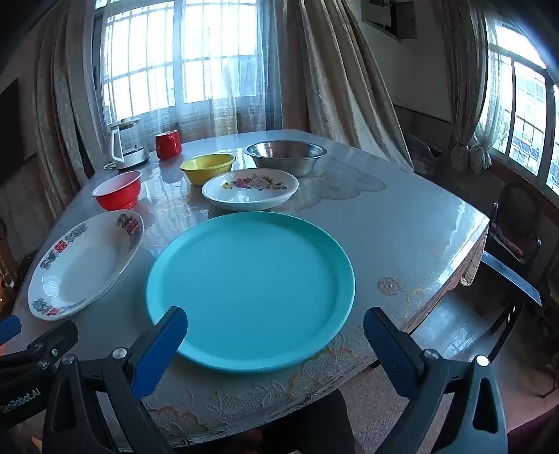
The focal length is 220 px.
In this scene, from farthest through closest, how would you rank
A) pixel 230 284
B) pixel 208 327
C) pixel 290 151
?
1. pixel 290 151
2. pixel 230 284
3. pixel 208 327

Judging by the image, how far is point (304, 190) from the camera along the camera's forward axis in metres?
0.376

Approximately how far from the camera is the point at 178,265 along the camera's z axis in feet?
0.708

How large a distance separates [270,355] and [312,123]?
1.233m

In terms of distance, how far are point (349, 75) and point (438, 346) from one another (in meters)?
1.658

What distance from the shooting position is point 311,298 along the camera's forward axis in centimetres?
18.6

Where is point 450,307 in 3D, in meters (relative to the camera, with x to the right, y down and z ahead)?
(1.197, 0.437, 1.043)

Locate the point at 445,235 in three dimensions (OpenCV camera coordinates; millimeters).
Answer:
(281, -13, 269)

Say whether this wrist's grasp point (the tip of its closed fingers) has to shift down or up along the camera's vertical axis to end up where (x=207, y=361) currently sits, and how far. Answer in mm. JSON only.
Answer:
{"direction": "down", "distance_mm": 48}

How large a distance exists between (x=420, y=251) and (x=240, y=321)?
0.240 meters

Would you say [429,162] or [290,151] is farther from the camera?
[429,162]

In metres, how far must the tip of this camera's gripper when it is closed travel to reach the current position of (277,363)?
0.048

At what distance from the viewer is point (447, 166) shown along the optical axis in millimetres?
1469

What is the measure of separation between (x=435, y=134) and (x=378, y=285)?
7.723 feet

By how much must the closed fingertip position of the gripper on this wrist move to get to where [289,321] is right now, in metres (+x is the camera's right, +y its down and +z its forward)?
(0.011, 0.028, 0.039)

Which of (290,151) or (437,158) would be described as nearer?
(290,151)

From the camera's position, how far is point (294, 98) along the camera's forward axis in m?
1.004

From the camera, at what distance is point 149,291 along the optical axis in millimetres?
174

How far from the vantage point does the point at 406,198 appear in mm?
367

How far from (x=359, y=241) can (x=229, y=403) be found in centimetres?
22.8

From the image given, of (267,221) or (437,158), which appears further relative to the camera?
(437,158)

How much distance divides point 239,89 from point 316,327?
4.271ft

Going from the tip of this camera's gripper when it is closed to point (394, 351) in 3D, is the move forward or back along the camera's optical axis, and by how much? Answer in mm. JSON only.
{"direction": "back", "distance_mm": 62}

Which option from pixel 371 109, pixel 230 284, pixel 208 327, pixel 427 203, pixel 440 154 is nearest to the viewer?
pixel 208 327

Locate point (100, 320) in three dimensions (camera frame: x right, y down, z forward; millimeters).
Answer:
(-179, 79, 155)

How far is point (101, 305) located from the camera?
169mm

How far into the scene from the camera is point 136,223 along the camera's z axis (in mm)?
228
